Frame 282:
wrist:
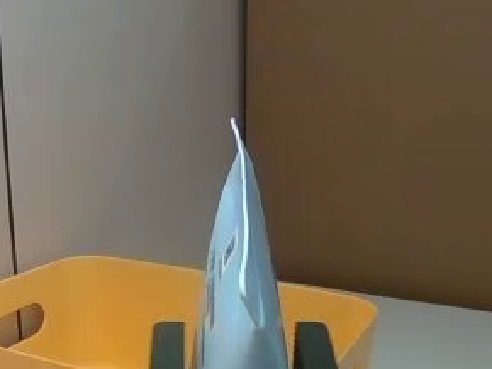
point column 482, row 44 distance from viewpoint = 30 inches
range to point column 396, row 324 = 31 inches
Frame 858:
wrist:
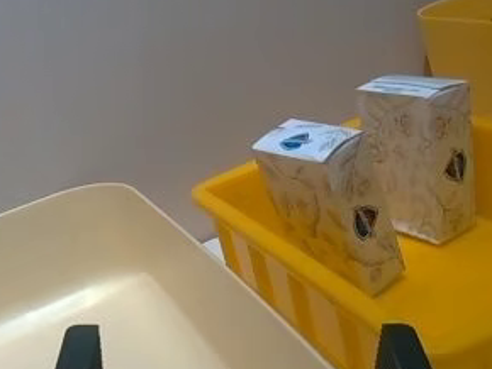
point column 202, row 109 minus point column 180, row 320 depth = 4 inches
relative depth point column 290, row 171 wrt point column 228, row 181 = -3 inches
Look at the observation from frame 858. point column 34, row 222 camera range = 18 inches
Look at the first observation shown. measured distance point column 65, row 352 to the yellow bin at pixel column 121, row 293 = 3 inches
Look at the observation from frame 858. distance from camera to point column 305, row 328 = 14 inches
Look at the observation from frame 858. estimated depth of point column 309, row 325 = 14 inches
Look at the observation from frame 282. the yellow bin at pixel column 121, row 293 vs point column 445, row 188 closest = The yellow bin at pixel column 121, row 293
